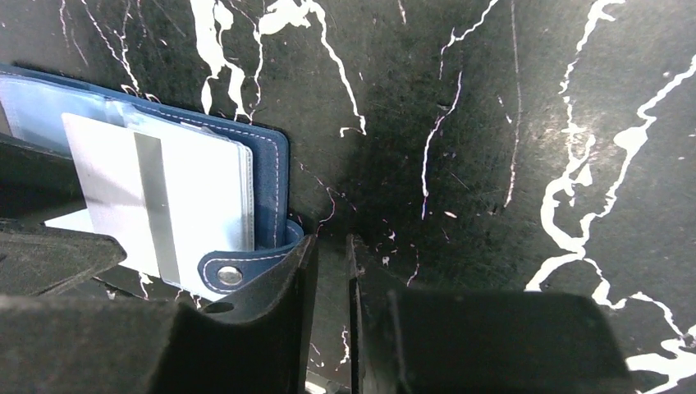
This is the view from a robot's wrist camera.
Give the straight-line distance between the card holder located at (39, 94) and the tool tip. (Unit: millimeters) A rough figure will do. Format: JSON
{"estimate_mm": 149}
